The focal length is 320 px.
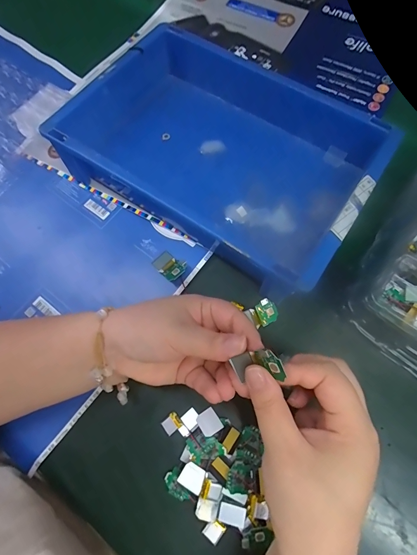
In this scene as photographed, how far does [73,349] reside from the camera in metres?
0.25

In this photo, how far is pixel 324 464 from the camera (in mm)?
180

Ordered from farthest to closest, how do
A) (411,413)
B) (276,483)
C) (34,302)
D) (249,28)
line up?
(249,28)
(34,302)
(411,413)
(276,483)

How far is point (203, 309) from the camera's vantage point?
0.26m

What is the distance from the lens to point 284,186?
35.6 centimetres

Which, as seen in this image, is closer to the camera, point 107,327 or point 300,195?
point 107,327

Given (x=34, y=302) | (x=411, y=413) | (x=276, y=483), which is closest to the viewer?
(x=276, y=483)

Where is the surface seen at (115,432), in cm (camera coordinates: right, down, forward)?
(-8.7, 14.5, 29.5)

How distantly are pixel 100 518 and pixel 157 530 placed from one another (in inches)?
1.98

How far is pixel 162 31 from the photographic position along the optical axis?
0.37m

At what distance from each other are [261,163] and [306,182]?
0.186 ft

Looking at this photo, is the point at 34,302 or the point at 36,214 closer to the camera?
the point at 34,302

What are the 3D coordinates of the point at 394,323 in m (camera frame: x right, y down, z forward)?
(0.153, 0.038, 0.261)

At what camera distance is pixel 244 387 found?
220 millimetres

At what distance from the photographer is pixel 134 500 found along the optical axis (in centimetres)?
27.9

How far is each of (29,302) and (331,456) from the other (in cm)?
30.8

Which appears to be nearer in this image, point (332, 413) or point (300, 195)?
point (332, 413)

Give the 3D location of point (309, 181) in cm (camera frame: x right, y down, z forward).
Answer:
(11.3, -10.8, 35.7)

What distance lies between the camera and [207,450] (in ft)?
0.89

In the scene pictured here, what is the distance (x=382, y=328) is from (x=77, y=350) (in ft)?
0.83

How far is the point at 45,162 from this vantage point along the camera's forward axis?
1.281 ft

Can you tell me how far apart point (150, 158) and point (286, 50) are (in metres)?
0.28

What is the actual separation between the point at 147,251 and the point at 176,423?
174 mm
